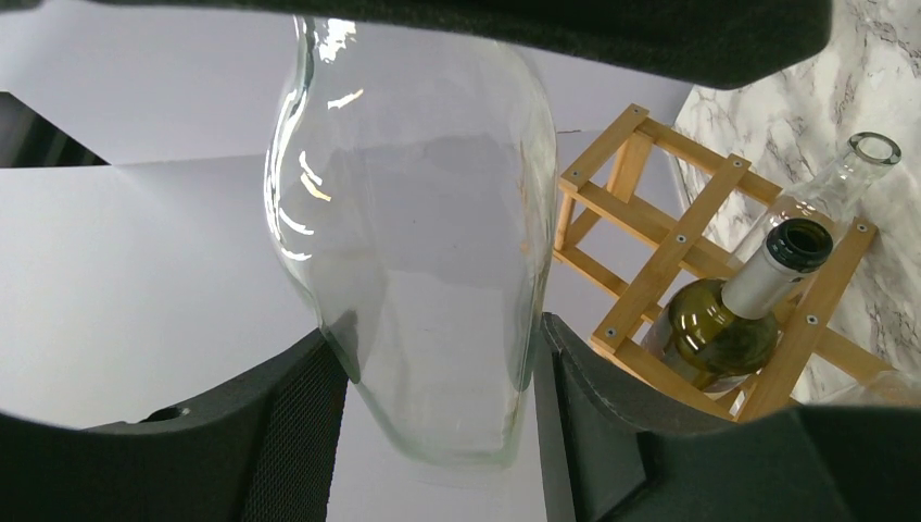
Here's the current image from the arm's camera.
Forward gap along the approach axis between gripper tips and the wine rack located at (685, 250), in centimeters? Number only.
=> 16.3
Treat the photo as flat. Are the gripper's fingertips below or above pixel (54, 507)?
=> Above.
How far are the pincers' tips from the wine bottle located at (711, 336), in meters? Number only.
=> 0.242
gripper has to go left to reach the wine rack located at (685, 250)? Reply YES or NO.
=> NO.
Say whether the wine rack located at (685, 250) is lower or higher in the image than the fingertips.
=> Higher.
